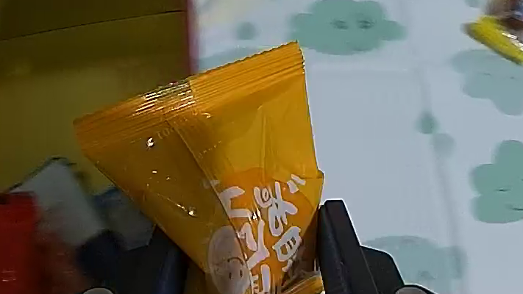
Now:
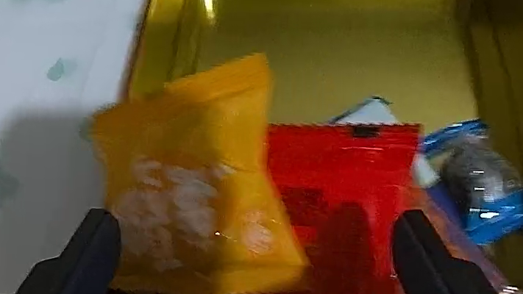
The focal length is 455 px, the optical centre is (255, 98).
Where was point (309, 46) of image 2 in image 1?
[29, 111]
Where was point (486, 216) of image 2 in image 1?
hidden
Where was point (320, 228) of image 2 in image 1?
out of view
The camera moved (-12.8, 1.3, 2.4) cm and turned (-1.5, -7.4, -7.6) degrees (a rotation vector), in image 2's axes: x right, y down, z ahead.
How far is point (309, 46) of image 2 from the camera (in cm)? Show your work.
Same point in image 1: (29, 111)
Lens distortion: too large to triangulate
Estimated depth ≈ 23.6 cm
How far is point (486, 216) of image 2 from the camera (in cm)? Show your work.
Same point in image 1: hidden, so can't triangulate
Estimated depth ≈ 16.0 cm
